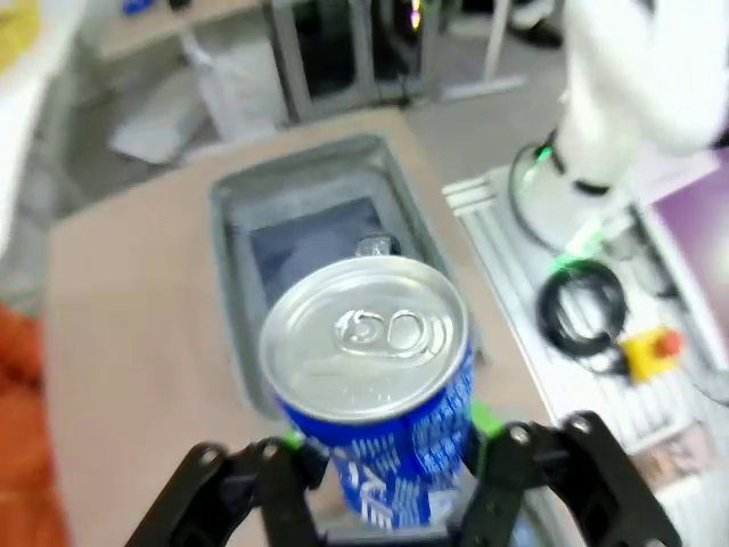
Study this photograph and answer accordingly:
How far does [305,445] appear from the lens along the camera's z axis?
109 mm

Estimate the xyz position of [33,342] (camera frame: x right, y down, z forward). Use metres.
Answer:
(-0.499, 0.093, 0.471)

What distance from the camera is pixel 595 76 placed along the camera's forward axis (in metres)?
0.381

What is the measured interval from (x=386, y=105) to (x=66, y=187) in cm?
143.4

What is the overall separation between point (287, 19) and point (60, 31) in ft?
3.015

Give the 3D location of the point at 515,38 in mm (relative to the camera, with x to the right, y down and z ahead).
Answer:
(878, -1423, 2025)

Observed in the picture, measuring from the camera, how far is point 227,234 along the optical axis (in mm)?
462

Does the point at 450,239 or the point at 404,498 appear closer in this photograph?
the point at 404,498

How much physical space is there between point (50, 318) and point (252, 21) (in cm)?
155.6

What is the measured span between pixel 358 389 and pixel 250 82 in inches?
66.65

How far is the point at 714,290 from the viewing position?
20.33 inches

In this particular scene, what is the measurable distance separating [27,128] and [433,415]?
1.060m

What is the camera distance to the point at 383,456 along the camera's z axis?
3.93 inches

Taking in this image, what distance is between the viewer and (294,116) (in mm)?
1769

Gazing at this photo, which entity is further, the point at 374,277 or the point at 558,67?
the point at 558,67

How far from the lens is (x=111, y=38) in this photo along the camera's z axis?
3.475ft

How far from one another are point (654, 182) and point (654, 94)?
15.23 inches

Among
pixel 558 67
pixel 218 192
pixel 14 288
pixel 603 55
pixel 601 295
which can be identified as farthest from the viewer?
pixel 558 67

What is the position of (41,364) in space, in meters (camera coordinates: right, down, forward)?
(-0.476, 0.123, 0.464)

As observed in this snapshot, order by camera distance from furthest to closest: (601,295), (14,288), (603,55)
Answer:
(14,288) > (601,295) > (603,55)

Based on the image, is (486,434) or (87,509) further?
(87,509)

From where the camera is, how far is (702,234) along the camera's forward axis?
21.52 inches

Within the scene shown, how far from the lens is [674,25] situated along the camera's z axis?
10.07 inches
